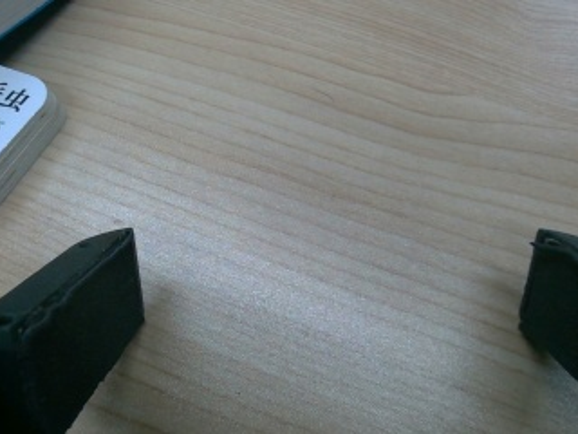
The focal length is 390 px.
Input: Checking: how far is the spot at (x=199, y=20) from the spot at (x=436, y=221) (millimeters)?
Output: The distance is about 111 millimeters.
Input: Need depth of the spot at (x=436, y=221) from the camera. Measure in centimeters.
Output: About 10.7 centimeters from the camera.
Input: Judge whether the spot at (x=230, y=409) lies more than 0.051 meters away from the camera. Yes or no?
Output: yes
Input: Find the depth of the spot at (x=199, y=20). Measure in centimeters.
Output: Approximately 14.5 centimeters.
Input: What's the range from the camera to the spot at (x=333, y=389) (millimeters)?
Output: It's 89 millimeters away.
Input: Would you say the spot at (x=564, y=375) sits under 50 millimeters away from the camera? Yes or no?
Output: no
